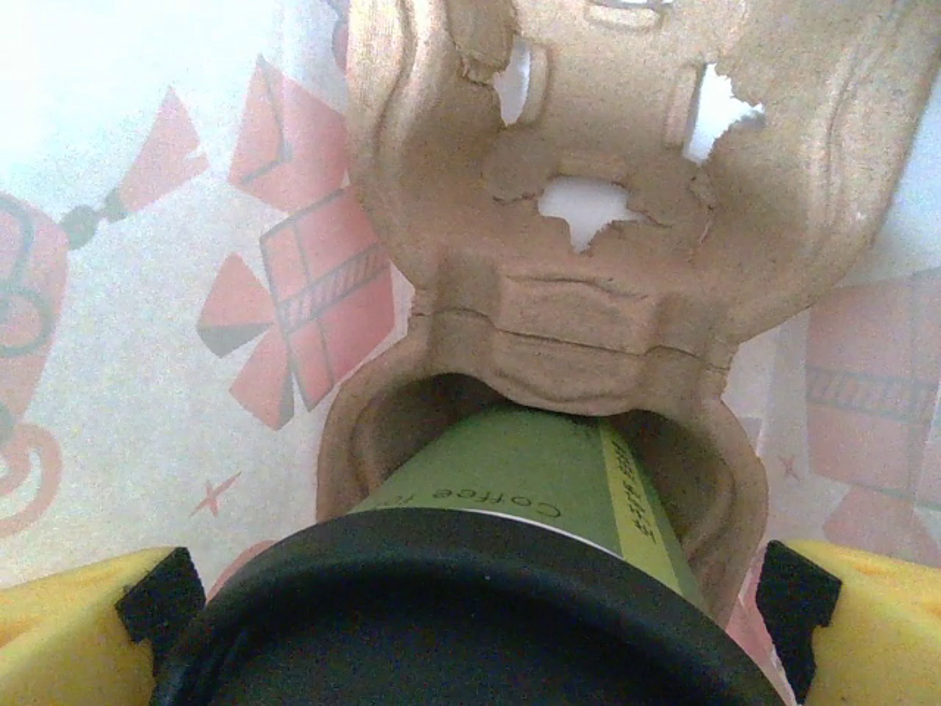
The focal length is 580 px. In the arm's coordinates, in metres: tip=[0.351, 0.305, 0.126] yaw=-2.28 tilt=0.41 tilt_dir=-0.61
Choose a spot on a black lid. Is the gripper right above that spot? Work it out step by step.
Black lid: pixel (380, 606)
Going straight down, the gripper lands at: (482, 571)
Offset right in the picture ≈ -0.012 m
Offset up in the picture ≈ 0.007 m, after correcting for the viewing angle (in raw pixels, the point is below the landing spot)
Picture right, in the arm's axes = (cos(yaw), sin(yaw)) = (cos(-2.28), sin(-2.28)) = (-0.651, -0.759)
Picture up, in the arm's axes = (-sin(yaw), cos(yaw)) = (0.759, -0.651)
Move = offset right · picture right + offset up · picture up = -0.012 · (-0.651, -0.759) + 0.007 · (0.759, -0.651) = (0.013, 0.005) m
Goal = tip + move = (0.351, 0.305) + (0.013, 0.005) = (0.364, 0.310) m
Length of the move = √(0.013² + 0.005²) = 0.014 m
Lined up (within 0.02 m)? 0.014 < 0.02, so yes
